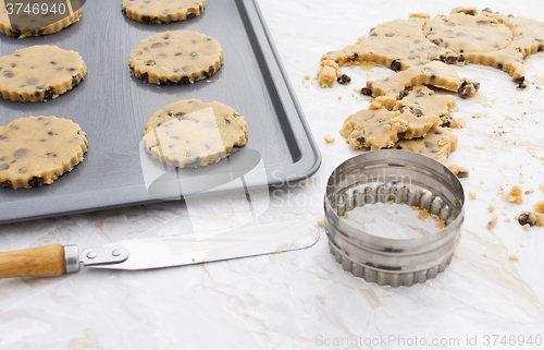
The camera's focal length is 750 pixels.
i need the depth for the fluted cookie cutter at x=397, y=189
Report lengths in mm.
424 millimeters
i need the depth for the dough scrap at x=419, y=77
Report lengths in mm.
511 millimeters
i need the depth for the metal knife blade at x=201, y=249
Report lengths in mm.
402 millimeters
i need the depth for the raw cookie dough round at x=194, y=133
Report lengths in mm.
466 millimeters
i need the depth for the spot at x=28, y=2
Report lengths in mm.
604 millimeters
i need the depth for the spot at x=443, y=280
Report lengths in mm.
390 millimeters
